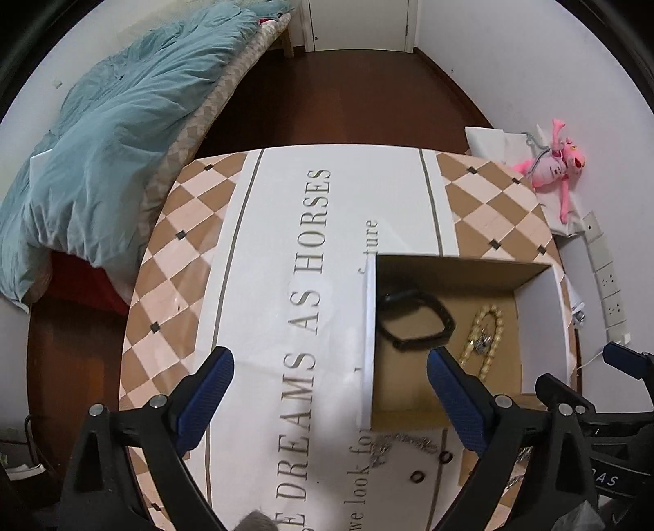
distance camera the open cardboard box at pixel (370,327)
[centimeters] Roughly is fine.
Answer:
15
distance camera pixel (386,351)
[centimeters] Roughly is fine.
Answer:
21
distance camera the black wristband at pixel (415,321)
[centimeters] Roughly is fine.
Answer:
22
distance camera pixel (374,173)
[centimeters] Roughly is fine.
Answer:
29
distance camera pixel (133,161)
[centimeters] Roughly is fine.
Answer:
26
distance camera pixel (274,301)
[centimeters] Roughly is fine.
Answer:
24
